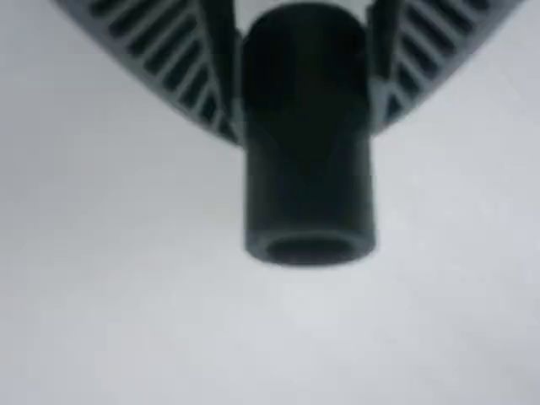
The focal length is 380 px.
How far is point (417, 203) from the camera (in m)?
0.192
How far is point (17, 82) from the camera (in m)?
0.193
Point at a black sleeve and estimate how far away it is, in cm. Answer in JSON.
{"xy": [309, 169], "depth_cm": 7.7}
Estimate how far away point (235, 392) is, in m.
0.155
